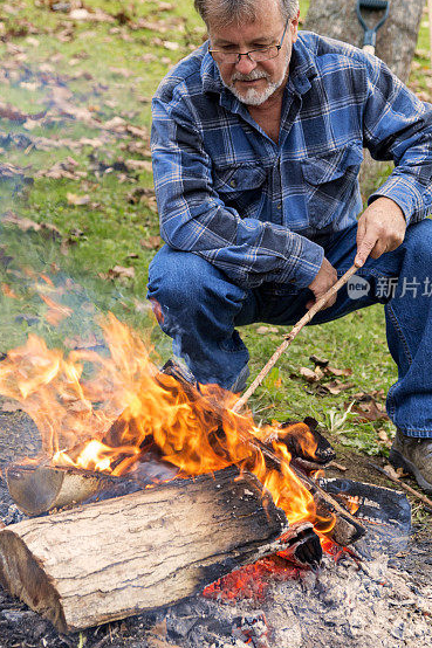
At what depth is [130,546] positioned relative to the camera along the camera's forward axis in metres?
2.05

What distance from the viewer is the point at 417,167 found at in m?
2.85

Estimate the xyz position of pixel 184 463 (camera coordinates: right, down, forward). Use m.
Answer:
(-0.09, 0.40, 2.38)

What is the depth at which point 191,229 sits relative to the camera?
2.76m

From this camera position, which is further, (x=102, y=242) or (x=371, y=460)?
(x=102, y=242)

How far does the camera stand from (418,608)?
229 cm

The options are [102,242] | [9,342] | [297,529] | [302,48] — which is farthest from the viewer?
[102,242]

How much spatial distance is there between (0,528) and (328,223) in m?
1.53

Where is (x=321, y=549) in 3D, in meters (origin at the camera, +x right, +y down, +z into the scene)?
(0.29, 0.62, 2.30)

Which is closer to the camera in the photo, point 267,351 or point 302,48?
point 302,48

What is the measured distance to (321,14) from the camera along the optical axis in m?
4.61

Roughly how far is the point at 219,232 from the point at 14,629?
137cm

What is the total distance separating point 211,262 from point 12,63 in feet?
12.2

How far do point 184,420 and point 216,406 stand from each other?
103 mm

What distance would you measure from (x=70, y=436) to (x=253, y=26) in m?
1.39

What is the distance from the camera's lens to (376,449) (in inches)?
129

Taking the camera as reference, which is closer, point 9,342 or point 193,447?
point 193,447

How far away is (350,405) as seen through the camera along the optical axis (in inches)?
137

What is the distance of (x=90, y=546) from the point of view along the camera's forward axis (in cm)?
201

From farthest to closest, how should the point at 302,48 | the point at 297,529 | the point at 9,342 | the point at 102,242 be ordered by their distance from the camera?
the point at 102,242, the point at 9,342, the point at 302,48, the point at 297,529

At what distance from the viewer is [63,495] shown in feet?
7.43

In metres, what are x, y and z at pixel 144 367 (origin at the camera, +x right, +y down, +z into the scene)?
(-0.24, 0.15, 2.76)

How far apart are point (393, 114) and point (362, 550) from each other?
4.99ft
